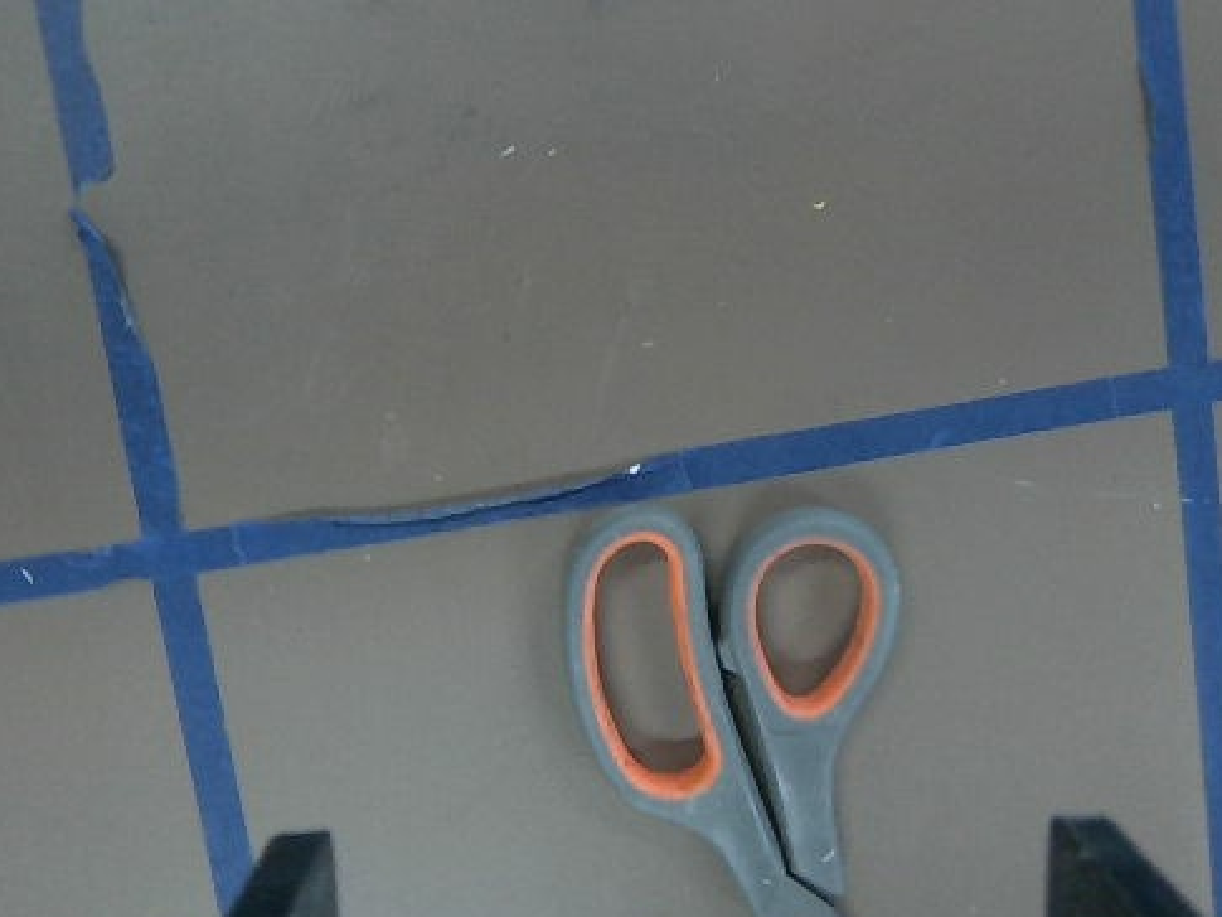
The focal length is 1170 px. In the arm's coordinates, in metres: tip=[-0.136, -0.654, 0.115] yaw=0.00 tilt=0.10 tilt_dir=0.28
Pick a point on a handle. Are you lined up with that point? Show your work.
Handle: pixel (802, 726)
Going straight down, the gripper lands at: (608, 640)
Error right in the image ≈ 0.043 m
Error up in the image ≈ -0.021 m
Image right, in the arm's axes = (cos(yaw), sin(yaw)) = (cos(0.00), sin(0.00)) = (1.000, 0.000)
Image up, in the arm's axes = (-sin(yaw), cos(yaw)) = (0.000, 1.000)
Move = error right * image right + error up * image up = 0.043 * (1.000, 0.000) + (-0.021) * (0.000, 1.000) = (0.043, -0.021) m
Target = tip + move = (-0.136, -0.654) + (0.043, -0.021) = (-0.093, -0.675) m
Length of the move = sqrt(0.043^2 + (-0.021)^2) = 0.048 m
Lined up (within 0.02 m)? 0.048 >= 0.02, so no
